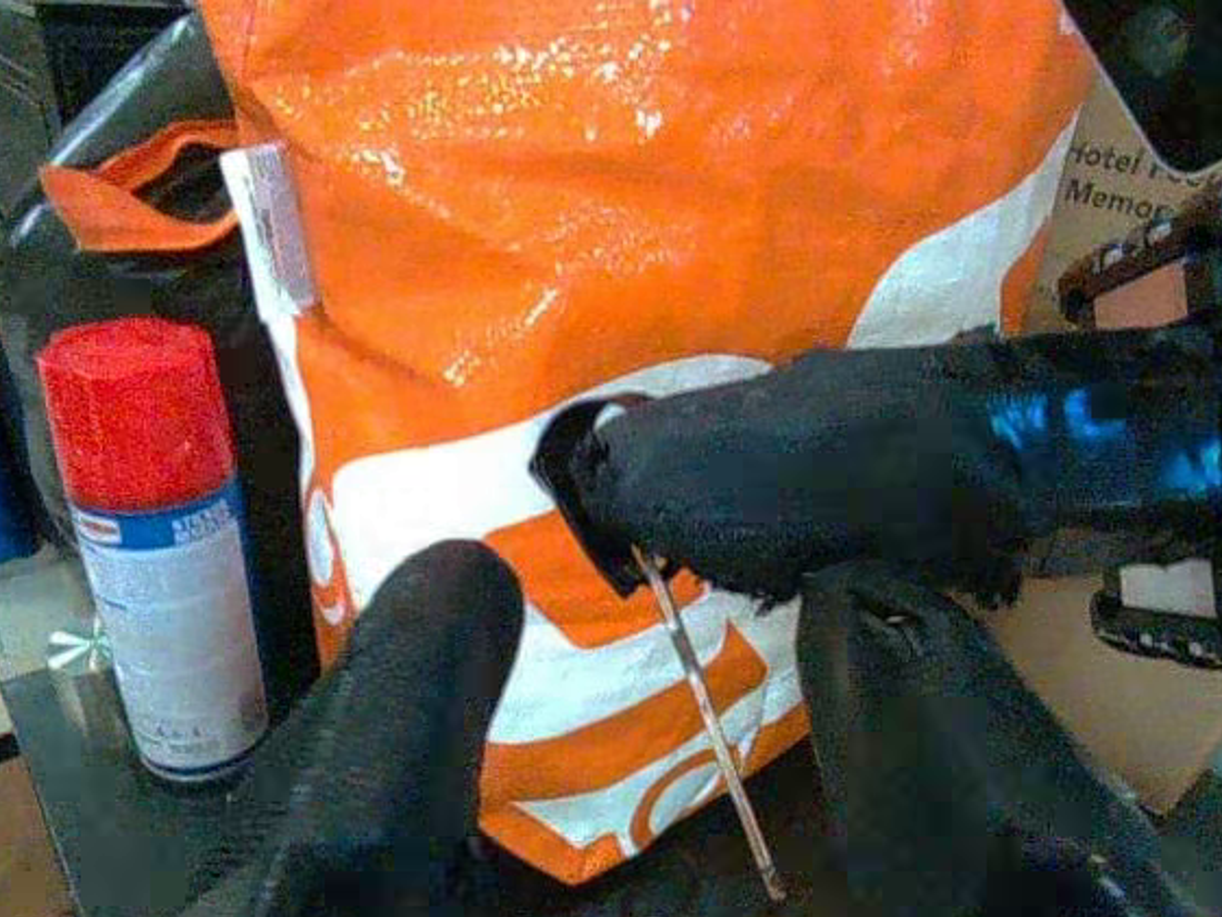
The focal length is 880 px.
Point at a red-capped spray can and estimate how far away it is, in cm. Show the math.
Position in the image: (136, 404)
Edge pixels: (86, 565), (243, 530)
Size in the image = sqrt((243 - 86)**2 + (565 - 530)**2) = 161 px
True size ~ 5.7 cm
Distance = focal length * true size / size in the image = 880 * 5.7 / 161 = 31.2 cm
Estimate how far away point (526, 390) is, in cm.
25.3
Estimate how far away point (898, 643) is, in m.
0.077
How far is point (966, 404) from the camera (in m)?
0.097
